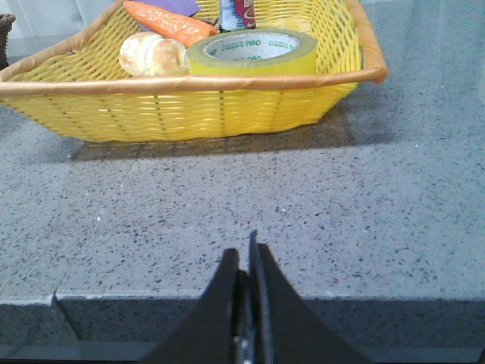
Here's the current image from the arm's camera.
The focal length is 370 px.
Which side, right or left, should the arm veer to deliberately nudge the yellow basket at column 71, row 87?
left
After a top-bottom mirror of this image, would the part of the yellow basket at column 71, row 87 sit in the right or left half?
left
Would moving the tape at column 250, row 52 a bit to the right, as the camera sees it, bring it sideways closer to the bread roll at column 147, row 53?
no
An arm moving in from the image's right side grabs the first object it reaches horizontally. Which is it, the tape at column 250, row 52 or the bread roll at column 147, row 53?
the tape
